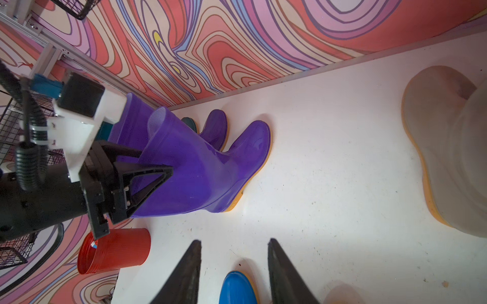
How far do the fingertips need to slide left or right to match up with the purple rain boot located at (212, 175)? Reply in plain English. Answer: From here, 45 millimetres to the left.
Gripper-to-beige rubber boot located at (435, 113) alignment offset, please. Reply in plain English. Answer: Roughly 286 millimetres to the right and 24 millimetres up.
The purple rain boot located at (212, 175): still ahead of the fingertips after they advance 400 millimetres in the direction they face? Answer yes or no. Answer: No.
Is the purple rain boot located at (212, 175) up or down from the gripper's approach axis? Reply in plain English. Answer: In gripper coordinates, pointing straight at the purple rain boot located at (212, 175) requires the gripper to move down.
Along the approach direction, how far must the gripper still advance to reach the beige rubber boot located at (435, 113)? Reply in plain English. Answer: It's 182 millimetres.
